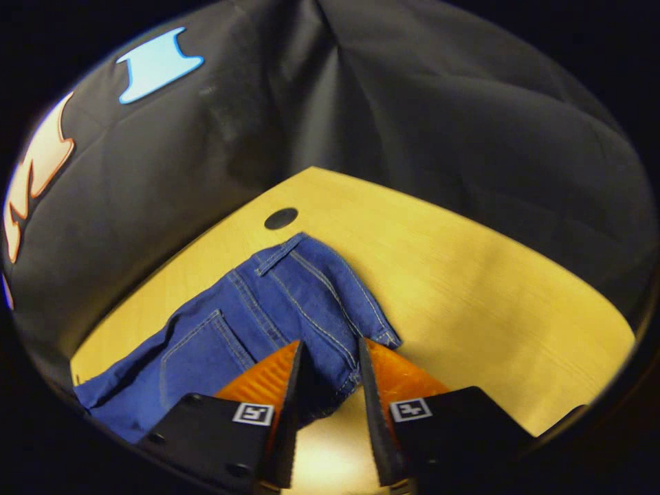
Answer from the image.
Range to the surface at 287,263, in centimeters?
21.4 cm

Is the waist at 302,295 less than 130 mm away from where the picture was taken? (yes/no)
no

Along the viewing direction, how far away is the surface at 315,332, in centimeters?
14.4 cm

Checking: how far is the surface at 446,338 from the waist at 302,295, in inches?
4.8 in

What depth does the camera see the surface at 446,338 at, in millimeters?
136 mm

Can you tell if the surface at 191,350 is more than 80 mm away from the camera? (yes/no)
yes

